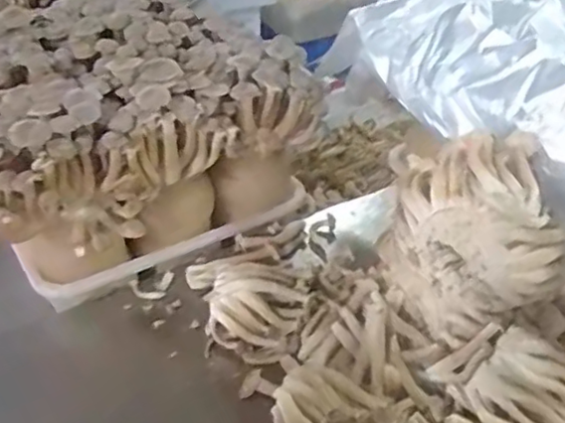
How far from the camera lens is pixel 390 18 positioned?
2.848 feet

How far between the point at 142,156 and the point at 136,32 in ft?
0.817

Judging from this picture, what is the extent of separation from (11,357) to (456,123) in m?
0.685

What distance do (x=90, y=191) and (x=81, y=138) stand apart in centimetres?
8.5

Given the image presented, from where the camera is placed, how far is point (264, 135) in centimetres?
91.9

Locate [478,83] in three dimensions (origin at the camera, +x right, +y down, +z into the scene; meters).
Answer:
(0.248, -0.161, 0.805)

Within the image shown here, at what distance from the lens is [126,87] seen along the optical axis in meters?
0.834

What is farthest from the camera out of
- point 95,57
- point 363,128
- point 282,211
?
point 363,128

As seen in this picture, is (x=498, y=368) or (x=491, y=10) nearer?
(x=498, y=368)

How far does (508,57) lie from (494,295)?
32.2 centimetres

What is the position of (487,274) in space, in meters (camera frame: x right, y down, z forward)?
(0.232, 0.071, 0.720)

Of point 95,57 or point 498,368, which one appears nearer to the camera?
point 498,368

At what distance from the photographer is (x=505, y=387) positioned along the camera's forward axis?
2.405 ft

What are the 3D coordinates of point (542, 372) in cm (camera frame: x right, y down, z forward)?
(29.5, 18.3, 72.2)

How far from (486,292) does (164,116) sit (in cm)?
44.2

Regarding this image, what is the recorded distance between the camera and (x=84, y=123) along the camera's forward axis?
30.11 inches

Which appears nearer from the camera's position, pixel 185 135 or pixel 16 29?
pixel 185 135

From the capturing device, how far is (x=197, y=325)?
88.5 centimetres

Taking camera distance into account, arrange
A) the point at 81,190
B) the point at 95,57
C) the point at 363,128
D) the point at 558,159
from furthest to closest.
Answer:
the point at 363,128, the point at 95,57, the point at 81,190, the point at 558,159

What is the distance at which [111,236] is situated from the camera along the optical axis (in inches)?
33.07

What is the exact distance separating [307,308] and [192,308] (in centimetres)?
17.3

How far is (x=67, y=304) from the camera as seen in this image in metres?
0.899

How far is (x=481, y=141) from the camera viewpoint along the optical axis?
73.5cm
